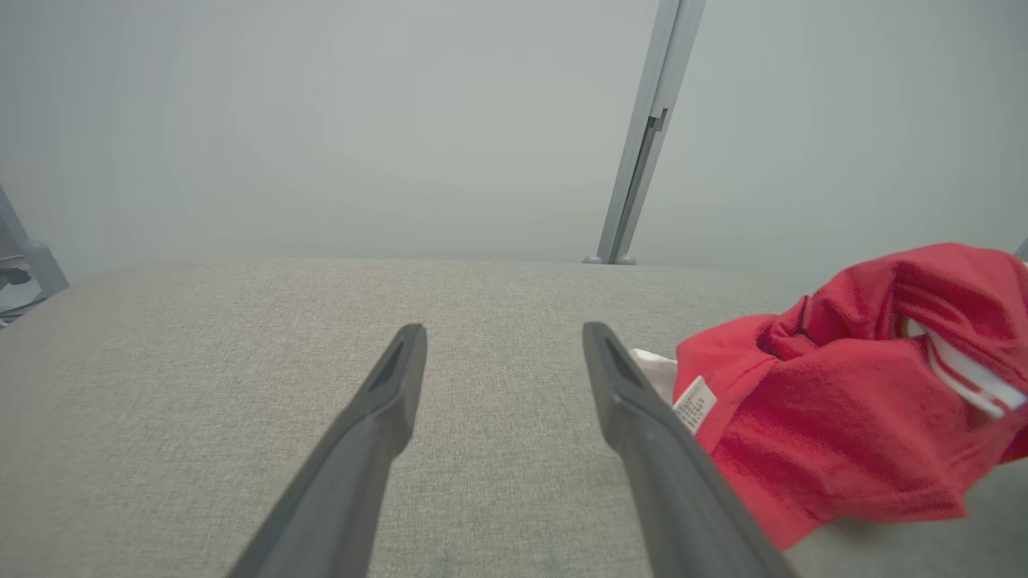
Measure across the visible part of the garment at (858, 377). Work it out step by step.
Actual size ≈ 12.3 cm
Edge pixels: (839, 274), (885, 521)
Size in pixels = √((885 − 839)² + (521 − 274)²) = 251 px
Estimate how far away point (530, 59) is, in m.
0.563
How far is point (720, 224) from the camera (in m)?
0.763
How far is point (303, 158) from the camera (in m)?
0.601
